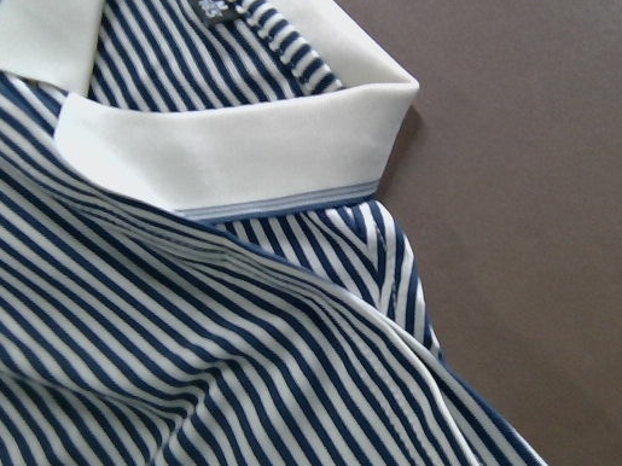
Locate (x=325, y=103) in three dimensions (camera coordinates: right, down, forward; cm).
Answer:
(0.5, -4.5, 19.5)

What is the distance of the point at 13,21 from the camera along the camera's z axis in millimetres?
220

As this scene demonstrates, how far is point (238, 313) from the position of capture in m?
0.184

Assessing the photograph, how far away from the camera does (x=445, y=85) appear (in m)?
0.201

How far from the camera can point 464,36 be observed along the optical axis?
0.667ft

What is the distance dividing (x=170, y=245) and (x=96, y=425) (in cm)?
6.5

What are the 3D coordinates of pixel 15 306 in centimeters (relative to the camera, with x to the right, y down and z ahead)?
(-10.2, 2.5, 19.7)

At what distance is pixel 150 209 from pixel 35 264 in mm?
50

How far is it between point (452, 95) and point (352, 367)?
10.2cm

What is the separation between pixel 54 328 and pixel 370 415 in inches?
4.31

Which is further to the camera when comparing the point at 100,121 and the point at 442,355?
the point at 100,121

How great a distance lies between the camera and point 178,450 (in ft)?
0.583

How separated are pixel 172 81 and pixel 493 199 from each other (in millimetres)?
125

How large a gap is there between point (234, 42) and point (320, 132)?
0.162ft

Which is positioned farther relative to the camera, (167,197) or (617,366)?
(167,197)

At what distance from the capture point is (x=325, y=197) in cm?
18.9

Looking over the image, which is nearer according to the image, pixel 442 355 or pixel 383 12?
pixel 442 355

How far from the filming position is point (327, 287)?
0.559ft

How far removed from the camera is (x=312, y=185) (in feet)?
0.626

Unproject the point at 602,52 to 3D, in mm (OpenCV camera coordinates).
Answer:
(102, -63, 194)

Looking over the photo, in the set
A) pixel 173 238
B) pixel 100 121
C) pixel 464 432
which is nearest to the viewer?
pixel 464 432

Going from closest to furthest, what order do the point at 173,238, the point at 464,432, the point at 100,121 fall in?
the point at 464,432
the point at 173,238
the point at 100,121

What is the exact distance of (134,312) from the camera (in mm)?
190
